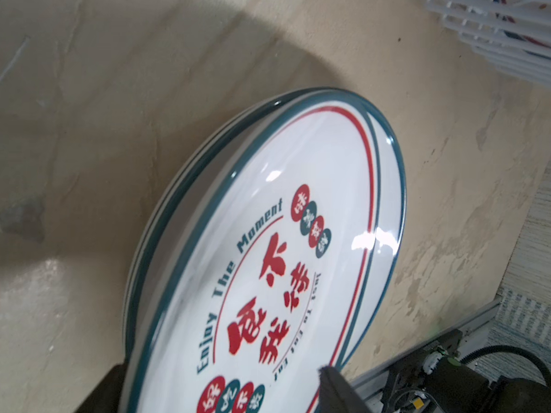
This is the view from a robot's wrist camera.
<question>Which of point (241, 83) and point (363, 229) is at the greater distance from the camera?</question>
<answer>Point (363, 229).</answer>
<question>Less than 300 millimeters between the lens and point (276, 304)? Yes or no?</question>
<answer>Yes.</answer>
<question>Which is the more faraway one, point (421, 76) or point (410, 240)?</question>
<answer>Point (410, 240).</answer>
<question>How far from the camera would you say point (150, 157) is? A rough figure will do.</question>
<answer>129 millimeters.</answer>
